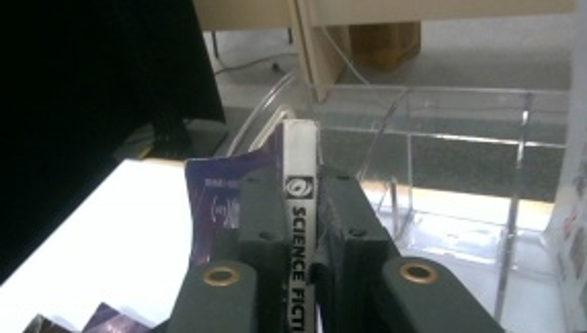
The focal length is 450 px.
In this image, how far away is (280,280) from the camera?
3.03 inches

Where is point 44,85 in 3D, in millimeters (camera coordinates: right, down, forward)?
(-756, -247, 1290)

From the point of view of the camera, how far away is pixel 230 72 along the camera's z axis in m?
2.237

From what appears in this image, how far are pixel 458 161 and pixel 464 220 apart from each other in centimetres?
109.5

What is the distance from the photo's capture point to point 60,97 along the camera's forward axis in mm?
1354

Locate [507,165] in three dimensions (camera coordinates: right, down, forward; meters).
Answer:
(0.630, -0.002, 1.375)

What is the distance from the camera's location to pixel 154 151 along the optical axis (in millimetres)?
1675

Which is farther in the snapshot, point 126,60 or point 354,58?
point 354,58

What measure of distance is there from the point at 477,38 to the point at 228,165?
206.2cm

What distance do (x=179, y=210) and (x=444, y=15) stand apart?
1.264 m

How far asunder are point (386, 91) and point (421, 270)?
27.4 centimetres

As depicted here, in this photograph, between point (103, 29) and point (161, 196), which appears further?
point (103, 29)

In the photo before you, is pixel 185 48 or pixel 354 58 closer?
pixel 185 48

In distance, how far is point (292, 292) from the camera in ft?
0.311

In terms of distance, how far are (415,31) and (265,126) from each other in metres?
1.839

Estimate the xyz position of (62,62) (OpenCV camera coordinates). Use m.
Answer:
(-0.724, -0.326, 1.342)

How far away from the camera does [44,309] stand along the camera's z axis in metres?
0.392

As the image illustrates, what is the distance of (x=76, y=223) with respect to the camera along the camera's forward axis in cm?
48.0

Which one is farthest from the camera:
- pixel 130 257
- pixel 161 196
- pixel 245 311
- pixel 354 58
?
pixel 354 58

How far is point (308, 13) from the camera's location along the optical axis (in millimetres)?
1616

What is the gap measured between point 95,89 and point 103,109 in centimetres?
8.0

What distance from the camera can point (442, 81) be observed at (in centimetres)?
181.2

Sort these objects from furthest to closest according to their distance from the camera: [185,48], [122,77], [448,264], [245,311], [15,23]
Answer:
[122,77]
[185,48]
[15,23]
[448,264]
[245,311]
